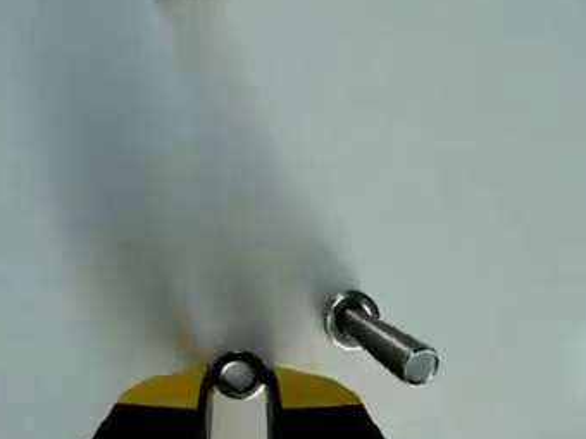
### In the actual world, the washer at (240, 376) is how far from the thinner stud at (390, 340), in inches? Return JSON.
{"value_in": 2.5}

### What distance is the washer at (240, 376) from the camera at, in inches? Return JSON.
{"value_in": 4.7}

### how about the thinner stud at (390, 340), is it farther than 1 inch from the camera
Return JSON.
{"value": true}

